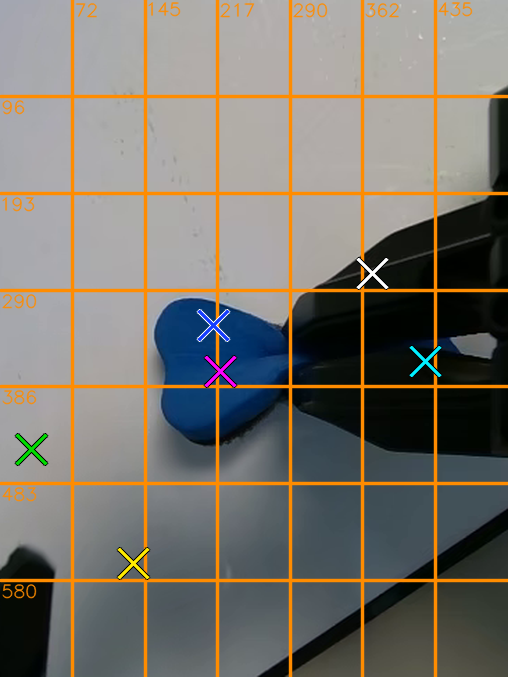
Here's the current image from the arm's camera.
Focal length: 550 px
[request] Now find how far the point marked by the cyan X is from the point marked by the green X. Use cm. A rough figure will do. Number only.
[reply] 13
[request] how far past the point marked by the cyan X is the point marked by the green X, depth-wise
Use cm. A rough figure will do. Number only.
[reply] 9
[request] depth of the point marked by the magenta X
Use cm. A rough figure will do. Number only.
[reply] 14
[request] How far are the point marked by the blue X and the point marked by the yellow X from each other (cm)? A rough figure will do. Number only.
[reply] 9
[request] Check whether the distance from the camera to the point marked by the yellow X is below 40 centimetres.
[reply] Yes.
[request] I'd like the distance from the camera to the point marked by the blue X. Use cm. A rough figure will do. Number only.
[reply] 14
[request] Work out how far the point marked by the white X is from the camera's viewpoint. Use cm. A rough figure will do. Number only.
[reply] 10
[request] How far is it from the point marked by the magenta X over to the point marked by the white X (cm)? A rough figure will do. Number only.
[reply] 5
